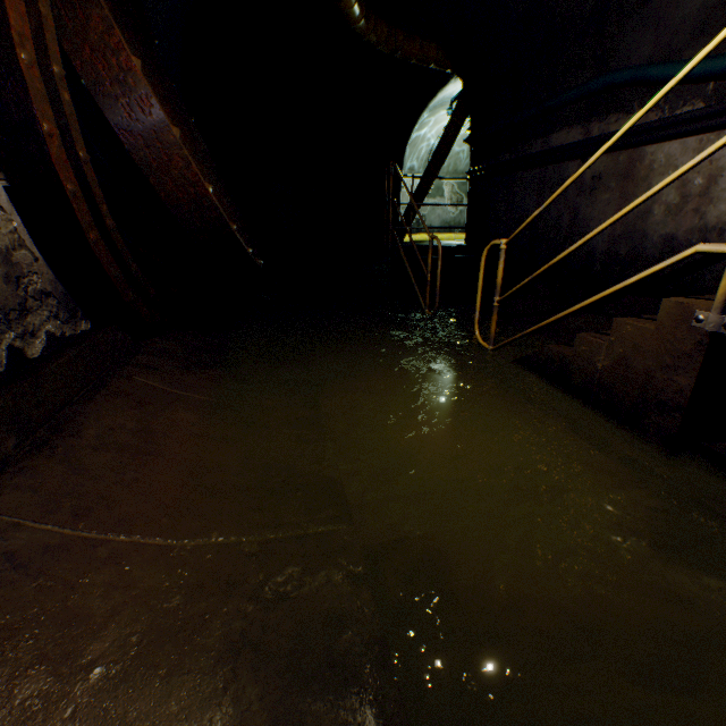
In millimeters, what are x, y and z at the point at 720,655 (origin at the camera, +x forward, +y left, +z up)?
(1227, -1209, -987)

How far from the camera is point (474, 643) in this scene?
1.27m

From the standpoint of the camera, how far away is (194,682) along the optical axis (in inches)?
39.9

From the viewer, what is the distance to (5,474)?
4.56ft

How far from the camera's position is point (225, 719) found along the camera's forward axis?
3.11 feet

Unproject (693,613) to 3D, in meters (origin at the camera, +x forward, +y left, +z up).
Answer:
(1.36, -1.24, -0.94)

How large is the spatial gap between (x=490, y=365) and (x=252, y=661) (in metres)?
2.92

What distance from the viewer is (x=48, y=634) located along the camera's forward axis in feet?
3.33

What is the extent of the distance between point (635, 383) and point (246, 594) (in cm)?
224

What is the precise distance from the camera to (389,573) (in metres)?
1.52

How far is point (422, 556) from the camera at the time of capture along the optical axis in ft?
5.24

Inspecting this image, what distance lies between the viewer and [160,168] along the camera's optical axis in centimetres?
207

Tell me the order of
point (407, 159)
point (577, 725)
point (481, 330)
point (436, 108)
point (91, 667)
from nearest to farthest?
point (91, 667), point (577, 725), point (481, 330), point (436, 108), point (407, 159)

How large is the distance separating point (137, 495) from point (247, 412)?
959 millimetres

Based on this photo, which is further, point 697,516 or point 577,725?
point 697,516

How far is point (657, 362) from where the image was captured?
6.40 ft

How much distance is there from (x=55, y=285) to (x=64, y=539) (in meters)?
1.50

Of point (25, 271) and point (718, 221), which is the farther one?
point (718, 221)

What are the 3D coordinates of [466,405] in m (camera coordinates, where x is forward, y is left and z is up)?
(2.90, -0.83, -0.34)

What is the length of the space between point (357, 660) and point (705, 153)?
2.47 metres

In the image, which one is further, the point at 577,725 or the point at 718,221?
the point at 718,221

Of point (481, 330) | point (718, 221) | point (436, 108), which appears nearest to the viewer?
point (718, 221)

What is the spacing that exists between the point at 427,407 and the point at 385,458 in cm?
76
